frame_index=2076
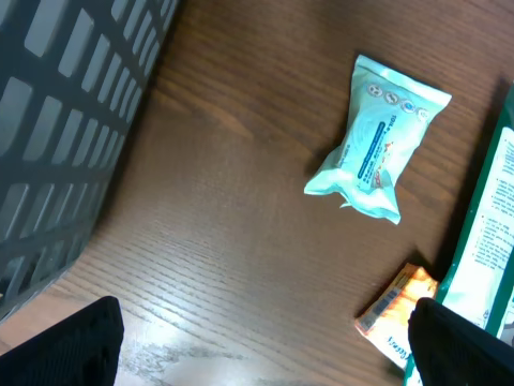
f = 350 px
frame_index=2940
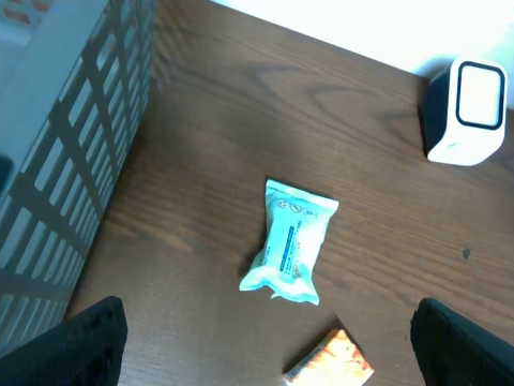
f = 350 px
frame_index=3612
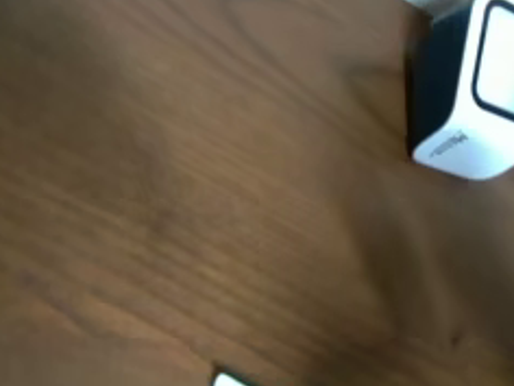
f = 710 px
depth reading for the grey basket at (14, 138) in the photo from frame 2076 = 120 mm.
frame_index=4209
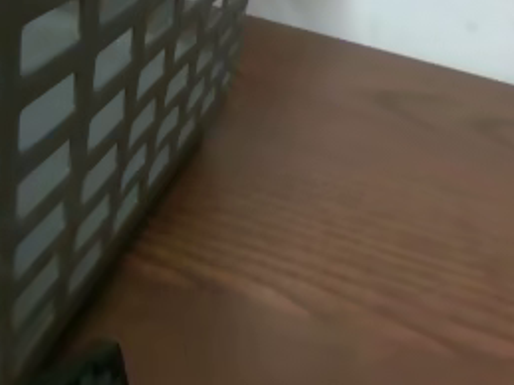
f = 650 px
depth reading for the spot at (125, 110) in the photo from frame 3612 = 425 mm.
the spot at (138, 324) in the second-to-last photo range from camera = 392 mm.
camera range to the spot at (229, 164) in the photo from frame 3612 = 455 mm.
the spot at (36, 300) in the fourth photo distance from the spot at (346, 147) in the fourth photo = 264 mm.
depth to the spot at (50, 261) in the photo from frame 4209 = 234 mm.
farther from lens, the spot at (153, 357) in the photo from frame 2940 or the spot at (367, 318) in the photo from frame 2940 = The spot at (367, 318) in the photo from frame 2940.
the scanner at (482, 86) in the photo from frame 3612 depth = 507 mm.
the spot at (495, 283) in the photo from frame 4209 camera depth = 358 mm.
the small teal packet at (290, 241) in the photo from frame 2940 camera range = 361 mm.
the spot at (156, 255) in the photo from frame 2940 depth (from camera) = 365 mm.
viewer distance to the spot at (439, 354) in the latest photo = 313 mm.
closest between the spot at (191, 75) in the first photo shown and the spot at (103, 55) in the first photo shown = The spot at (103, 55) in the first photo shown.
